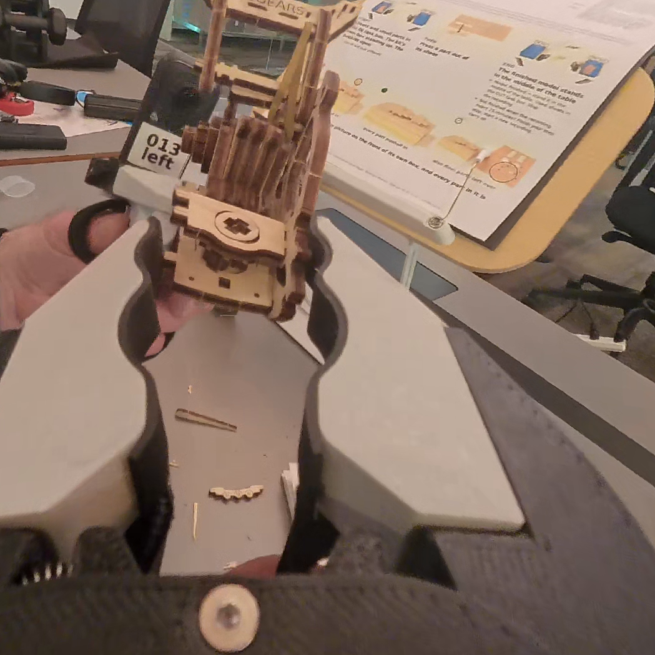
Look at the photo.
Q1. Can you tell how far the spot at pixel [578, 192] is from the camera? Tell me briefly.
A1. Looks like 45.2 cm.

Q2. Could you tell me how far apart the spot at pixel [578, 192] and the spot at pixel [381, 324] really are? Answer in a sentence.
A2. It's about 41.8 cm.

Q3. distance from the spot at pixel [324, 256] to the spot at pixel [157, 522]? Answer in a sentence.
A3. It comes to 29.1 cm.

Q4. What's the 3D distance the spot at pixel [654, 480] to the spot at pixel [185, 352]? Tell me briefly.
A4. ~45.3 cm

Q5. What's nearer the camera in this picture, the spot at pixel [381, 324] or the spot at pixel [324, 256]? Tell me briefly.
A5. The spot at pixel [381, 324], by the look of it.

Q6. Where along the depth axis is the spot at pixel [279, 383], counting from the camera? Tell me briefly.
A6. Around 49.3 cm.

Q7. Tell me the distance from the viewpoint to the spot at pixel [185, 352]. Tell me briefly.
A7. 48.2 cm.

